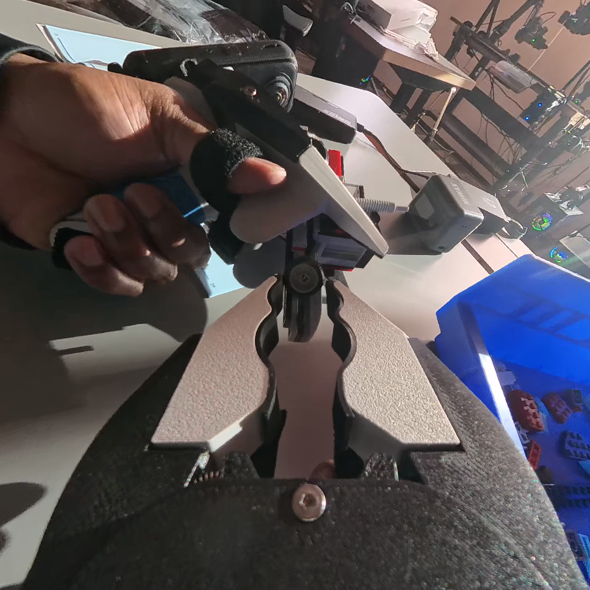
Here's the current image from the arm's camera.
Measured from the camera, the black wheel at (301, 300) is 13.5 centimeters away.
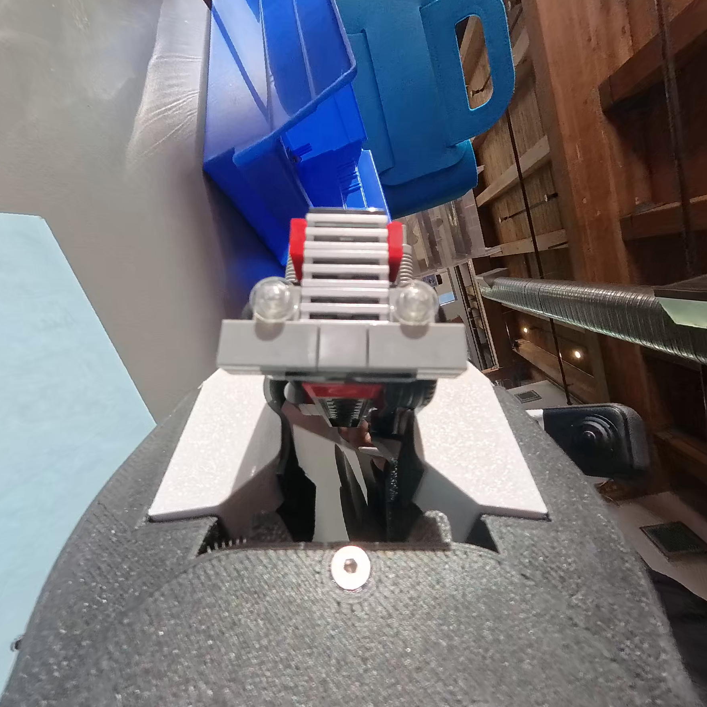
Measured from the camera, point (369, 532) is 31.2 centimeters away.
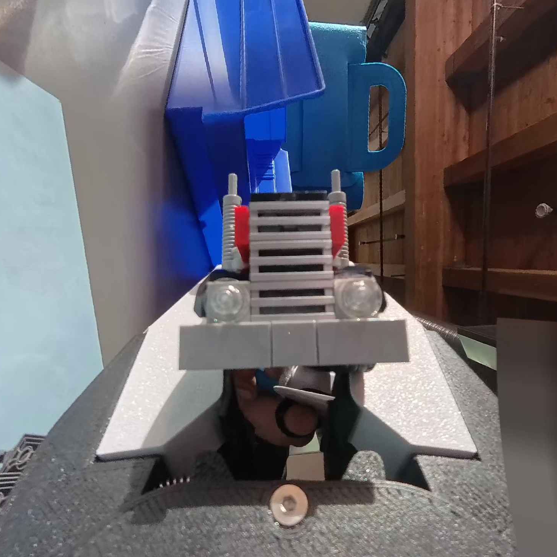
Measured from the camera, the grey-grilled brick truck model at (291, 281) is 7.4 centimeters away.
